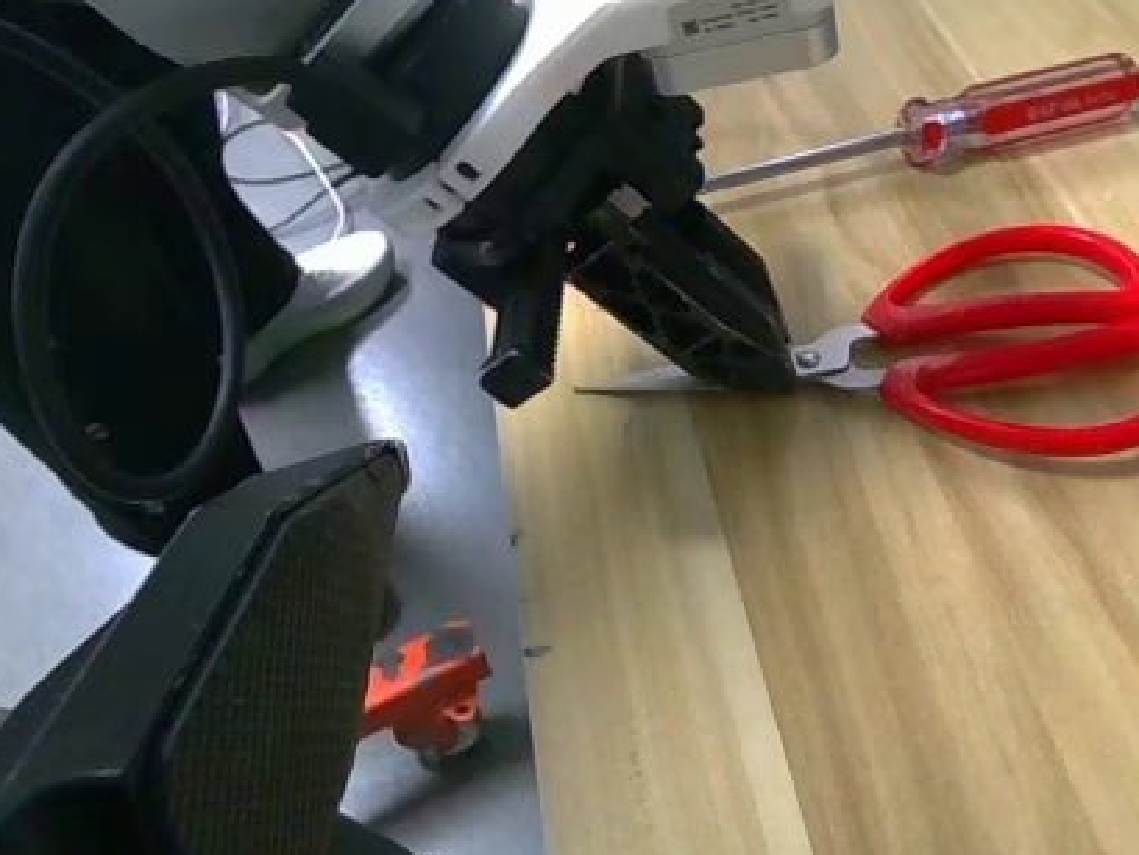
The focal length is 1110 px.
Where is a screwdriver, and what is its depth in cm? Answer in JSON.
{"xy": [1065, 98], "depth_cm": 35.7}
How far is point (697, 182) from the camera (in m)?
0.26
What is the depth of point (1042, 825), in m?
0.22
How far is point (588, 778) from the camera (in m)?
0.23
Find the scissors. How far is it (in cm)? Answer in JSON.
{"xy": [1126, 330], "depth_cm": 28.8}
